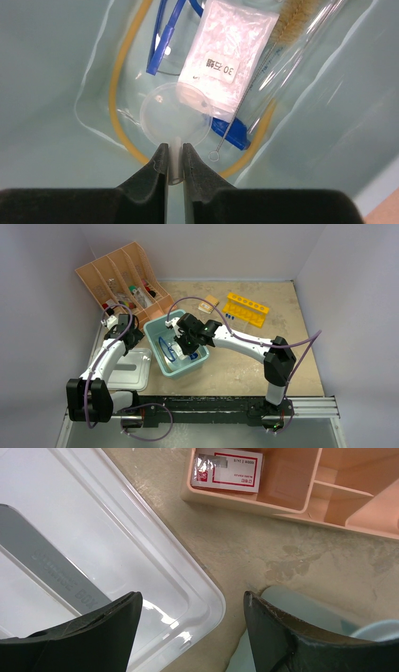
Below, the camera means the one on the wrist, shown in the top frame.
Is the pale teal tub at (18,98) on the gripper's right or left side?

left

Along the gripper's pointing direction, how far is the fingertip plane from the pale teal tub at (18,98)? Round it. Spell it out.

one inch

